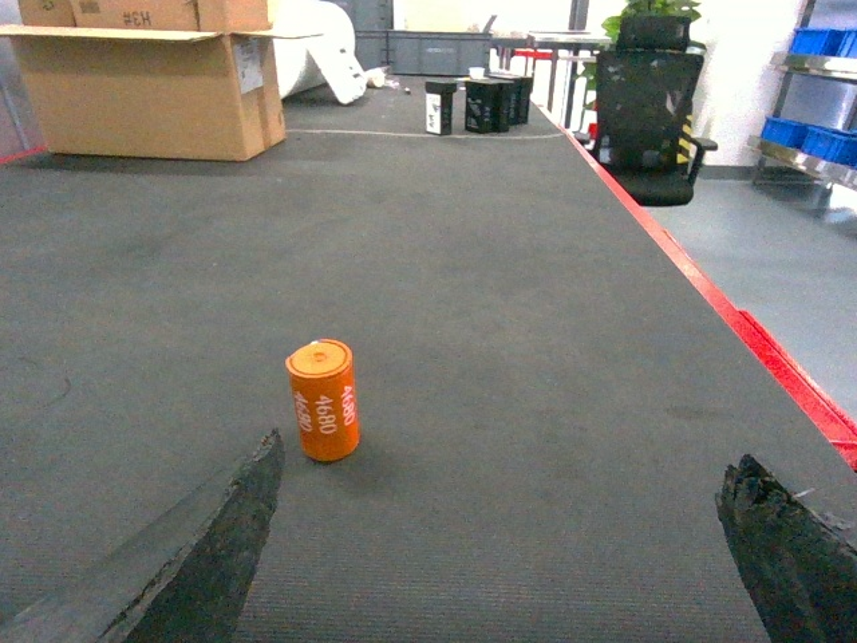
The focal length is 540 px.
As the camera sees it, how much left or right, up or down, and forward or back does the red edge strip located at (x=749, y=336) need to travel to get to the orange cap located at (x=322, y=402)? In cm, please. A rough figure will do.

left 42, down 4, back 21

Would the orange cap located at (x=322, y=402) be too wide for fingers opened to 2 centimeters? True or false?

true

